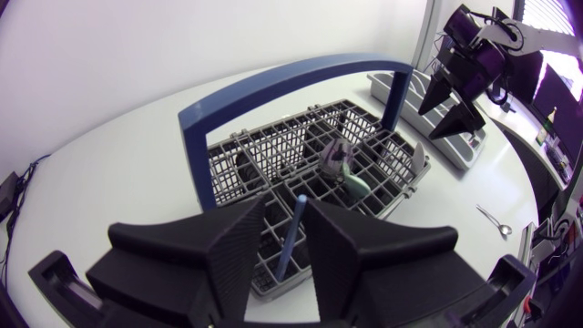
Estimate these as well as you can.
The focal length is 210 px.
Checking pixel (359, 13) against pixel (141, 27), the one with less depth is pixel (141, 27).
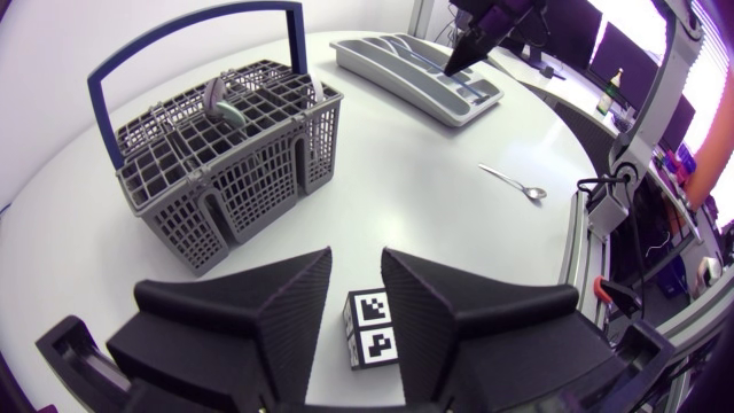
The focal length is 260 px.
Checking pixel (166, 188) against pixel (229, 324), the one with less depth is pixel (229, 324).
